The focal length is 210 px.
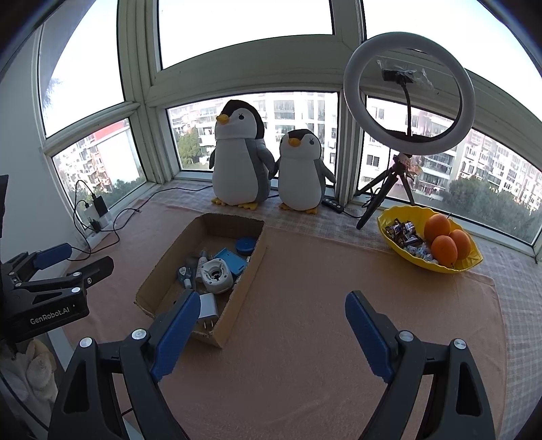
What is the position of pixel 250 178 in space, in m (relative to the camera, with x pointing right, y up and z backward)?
(-0.057, 0.149, -0.542)

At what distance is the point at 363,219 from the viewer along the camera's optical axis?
0.475 metres

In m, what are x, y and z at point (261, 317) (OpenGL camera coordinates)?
(-0.018, -0.140, -0.332)

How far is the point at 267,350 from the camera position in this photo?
286 mm

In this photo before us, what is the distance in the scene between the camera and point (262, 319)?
329mm

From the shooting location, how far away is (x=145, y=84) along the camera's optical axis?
508mm

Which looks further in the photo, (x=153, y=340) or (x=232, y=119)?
(x=232, y=119)

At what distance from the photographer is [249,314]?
0.338 meters

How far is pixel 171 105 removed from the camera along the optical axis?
0.590 m

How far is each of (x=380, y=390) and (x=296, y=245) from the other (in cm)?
33.7

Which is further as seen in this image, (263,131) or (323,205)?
(323,205)

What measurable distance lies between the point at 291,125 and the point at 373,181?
0.886ft

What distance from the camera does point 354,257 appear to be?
41.8 centimetres

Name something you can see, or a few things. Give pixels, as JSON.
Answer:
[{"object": "ring light", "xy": [408, 91]}]

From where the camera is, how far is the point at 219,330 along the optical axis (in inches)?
10.51

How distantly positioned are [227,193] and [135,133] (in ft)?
1.650

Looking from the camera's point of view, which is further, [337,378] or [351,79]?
[351,79]

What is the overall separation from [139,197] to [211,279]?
606mm
